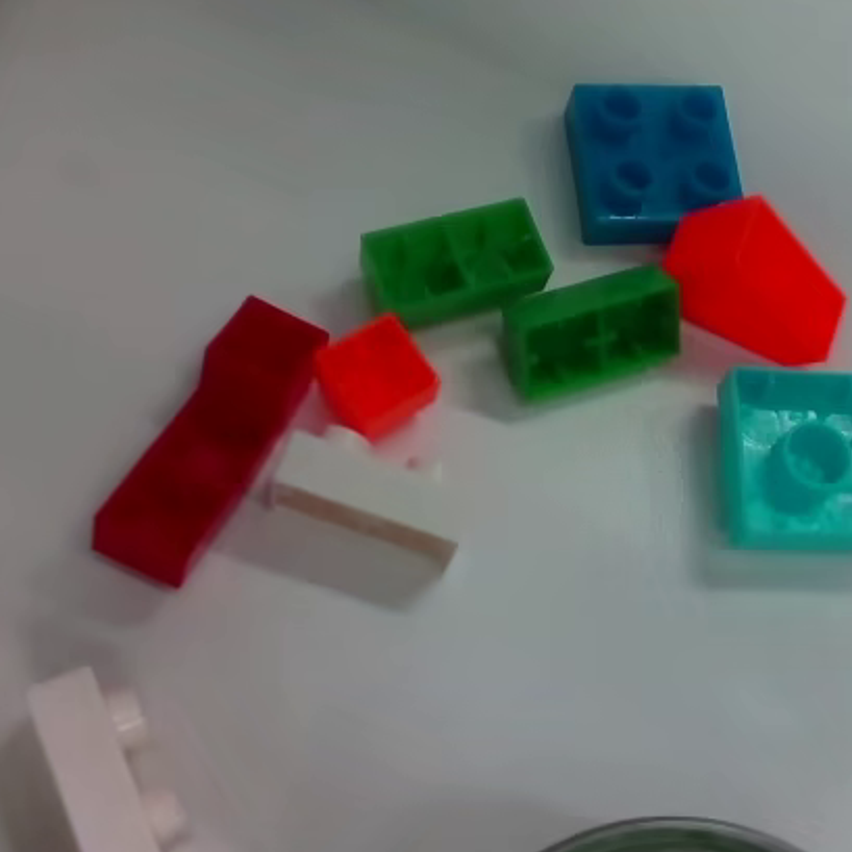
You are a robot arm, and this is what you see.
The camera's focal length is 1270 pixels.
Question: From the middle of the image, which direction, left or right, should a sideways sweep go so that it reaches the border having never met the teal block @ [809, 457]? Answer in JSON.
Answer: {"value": "left"}

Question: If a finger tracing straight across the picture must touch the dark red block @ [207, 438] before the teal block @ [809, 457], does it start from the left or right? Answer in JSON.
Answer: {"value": "left"}

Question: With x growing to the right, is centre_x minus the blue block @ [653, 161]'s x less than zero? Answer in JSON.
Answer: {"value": "yes"}

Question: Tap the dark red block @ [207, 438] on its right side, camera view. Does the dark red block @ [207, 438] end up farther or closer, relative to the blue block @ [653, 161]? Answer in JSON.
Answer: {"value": "farther"}

